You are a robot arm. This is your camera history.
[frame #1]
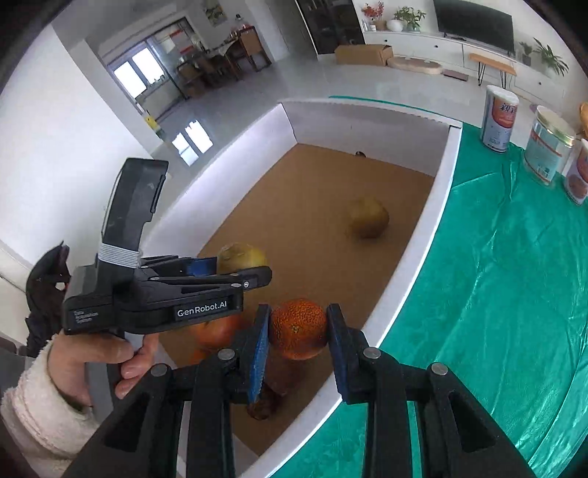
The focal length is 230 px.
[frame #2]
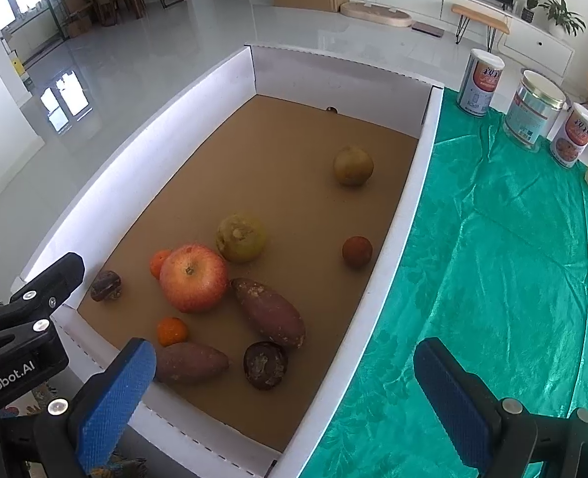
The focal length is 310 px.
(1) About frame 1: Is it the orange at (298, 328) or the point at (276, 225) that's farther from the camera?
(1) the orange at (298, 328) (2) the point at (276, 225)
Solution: (2)
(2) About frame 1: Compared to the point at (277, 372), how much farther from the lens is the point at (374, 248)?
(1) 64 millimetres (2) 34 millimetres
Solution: (1)
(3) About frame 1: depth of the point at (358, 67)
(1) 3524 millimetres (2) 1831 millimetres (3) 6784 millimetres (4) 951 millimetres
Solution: (2)
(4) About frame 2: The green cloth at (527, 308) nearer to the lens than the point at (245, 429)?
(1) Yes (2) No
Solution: (2)
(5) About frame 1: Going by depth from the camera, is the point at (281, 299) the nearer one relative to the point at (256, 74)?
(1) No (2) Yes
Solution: (2)
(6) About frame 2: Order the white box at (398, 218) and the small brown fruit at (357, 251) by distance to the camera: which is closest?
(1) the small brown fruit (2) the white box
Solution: (2)
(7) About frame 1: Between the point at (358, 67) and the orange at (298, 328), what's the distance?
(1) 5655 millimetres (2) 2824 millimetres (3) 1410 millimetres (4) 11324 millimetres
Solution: (2)
